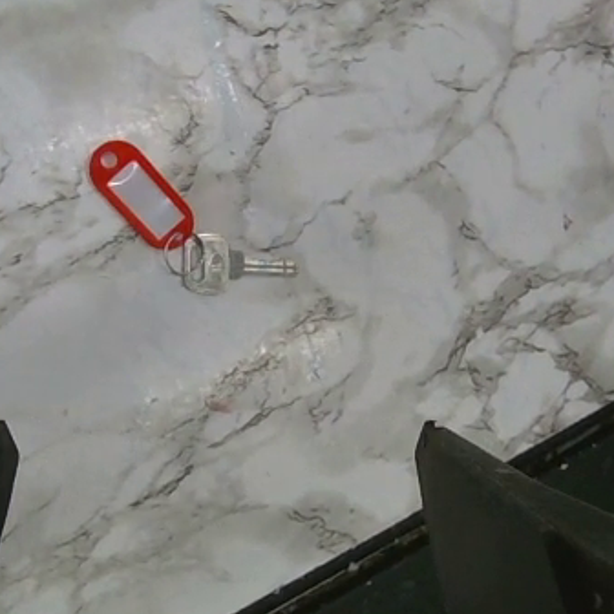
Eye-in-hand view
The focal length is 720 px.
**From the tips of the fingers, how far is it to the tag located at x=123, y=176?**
Roughly 16.0 cm.

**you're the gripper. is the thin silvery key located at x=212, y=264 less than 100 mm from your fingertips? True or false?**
false

